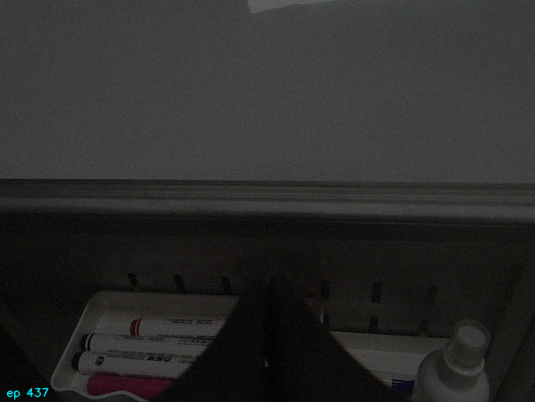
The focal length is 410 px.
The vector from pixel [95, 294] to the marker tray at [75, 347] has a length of 4.3cm.
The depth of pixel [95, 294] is 34.6cm.
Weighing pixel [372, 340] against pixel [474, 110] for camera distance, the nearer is pixel [474, 110].
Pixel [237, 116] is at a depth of 22.4cm.
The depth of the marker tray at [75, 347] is 32.0cm.
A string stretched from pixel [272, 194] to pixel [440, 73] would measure 10.5cm.
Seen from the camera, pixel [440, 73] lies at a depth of 21.0cm.
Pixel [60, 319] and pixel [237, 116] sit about 28.4cm from each other.
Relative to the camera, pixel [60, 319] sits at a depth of 38.1cm.
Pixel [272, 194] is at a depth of 21.8cm.
